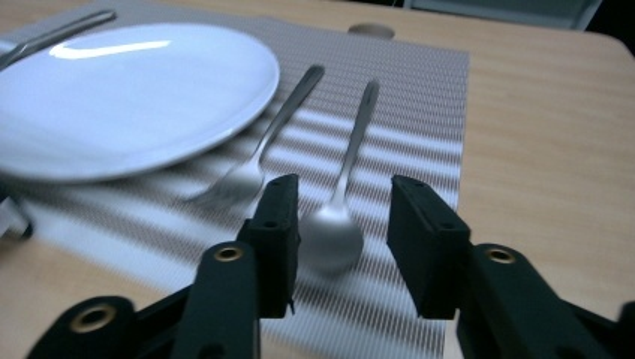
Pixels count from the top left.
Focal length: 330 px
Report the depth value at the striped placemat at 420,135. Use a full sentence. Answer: The striped placemat at 420,135 has a depth from the camera of 21.8 cm.
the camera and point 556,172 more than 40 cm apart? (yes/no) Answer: no
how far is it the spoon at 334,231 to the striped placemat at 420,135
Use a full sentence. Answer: Measured in 3D, the distance from the spoon at 334,231 to the striped placemat at 420,135 is 10.0 cm.
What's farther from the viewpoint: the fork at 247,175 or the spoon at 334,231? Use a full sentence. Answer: Of the fork at 247,175 and the spoon at 334,231, the camera is farther from the fork.
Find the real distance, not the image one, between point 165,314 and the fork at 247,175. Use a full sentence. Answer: The segment joining point 165,314 and the fork at 247,175 has a length of 12.8 cm.
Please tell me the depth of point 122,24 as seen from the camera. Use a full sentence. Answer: Seen from the camera, point 122,24 lies at a depth of 35.0 cm.
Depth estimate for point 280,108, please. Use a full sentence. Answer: Point 280,108 has a depth from the camera of 23.4 cm.
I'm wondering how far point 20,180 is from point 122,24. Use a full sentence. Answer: distance from point 122,24 to point 20,180 is roughly 23.9 cm
